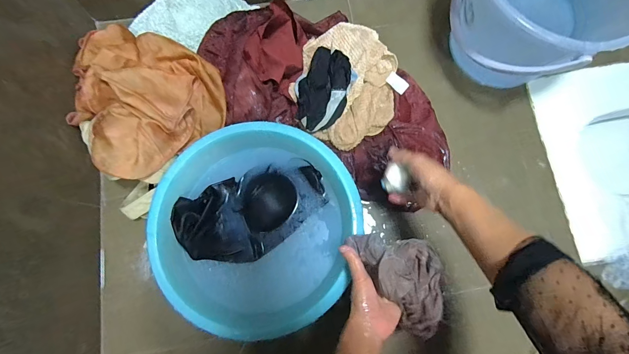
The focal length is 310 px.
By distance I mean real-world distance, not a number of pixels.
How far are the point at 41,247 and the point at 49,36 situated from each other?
1.227 ft

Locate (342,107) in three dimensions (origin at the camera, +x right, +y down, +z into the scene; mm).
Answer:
(55, -138, 609)

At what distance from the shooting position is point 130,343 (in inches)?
22.40

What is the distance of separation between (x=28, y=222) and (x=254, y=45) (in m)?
0.456

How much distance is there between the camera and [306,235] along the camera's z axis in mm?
548

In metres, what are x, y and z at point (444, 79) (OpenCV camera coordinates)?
(0.296, -0.221, 0.699)

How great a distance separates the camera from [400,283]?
0.414 m

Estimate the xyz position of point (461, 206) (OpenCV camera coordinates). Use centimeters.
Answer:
(18.5, 3.7, 38.7)

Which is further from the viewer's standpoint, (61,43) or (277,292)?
(61,43)

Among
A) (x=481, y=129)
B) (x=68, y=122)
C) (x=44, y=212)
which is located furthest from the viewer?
(x=481, y=129)

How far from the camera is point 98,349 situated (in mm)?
547

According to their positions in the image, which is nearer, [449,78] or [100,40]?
[100,40]

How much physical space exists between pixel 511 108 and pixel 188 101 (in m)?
0.658

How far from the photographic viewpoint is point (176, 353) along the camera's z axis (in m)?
0.583

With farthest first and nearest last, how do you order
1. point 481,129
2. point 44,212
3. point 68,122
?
point 481,129, point 68,122, point 44,212

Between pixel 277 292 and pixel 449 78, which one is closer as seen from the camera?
pixel 277 292

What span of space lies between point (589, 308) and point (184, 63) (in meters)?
0.608

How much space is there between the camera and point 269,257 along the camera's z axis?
0.543 meters

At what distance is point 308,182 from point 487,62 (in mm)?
399

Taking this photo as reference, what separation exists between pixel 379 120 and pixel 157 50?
424 millimetres

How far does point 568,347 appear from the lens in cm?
26.3

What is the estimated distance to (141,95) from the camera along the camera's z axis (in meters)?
0.508

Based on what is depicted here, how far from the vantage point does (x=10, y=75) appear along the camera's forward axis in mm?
477
